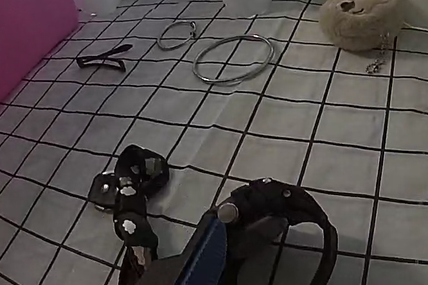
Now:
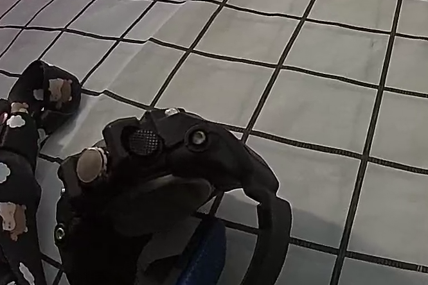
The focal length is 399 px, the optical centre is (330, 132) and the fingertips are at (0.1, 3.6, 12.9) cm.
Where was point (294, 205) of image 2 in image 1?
[338, 230]
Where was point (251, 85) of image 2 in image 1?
[295, 156]
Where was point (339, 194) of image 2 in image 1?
[362, 222]
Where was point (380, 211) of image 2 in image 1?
[389, 229]
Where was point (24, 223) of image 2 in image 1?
[150, 259]
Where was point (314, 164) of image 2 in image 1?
[344, 204]
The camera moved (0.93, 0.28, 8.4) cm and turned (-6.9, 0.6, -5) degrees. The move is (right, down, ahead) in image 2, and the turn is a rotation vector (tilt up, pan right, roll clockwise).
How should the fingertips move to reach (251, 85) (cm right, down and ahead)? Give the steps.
Match in image 1: (295, 156)
Lens distortion: small
Corrected for the turn = (295, 156) rotated by (6.9, -0.6, 5) degrees = (291, 105)
Shift in x = 291 - 251 = 40 px
Pixels from centre = 291 - 330 = -39 px
Depth = (focal length · move right - pixels from centre · move ahead) / shift = (399 · 0.93 - (-39) · 8.4) / 40 = (371.07 - (-327.6)) / 40 = 698.67 / 40 = 17.5 cm
Right of the camera = (x - centre x) · depth / focal length = (251 - 330) · 17.5 / 399 = -3.5 cm
Down from the camera = (y - centre y) · depth / focal length = (85 - 132) · 17.5 / 399 = -2.1 cm
From the fingertips = (right, down, depth) - fingertips = (-3.5, -2.1, 17.5) - (0.1, 3.6, 12.9) = (-3.6, -5.7, 4.6) cm
If I closed now, would that point be between the fingertips? no
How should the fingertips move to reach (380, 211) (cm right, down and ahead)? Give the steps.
Match in image 1: (389, 229)
Lens distortion: too large to triangulate
Depth ≈ 13.7 cm
Right of the camera = (x - centre x) · depth / focal length = (380 - 330) · 13.7 / 399 = 1.7 cm
Down from the camera = (y - centre y) · depth / focal length = (211 - 132) · 13.7 / 399 = 2.7 cm
From the fingertips = (right, down, depth) - fingertips = (1.7, 2.7, 13.7) - (0.1, 3.6, 12.9) = (1.6, -0.9, 0.8) cm
If I closed now, would that point be between the fingertips? maybe
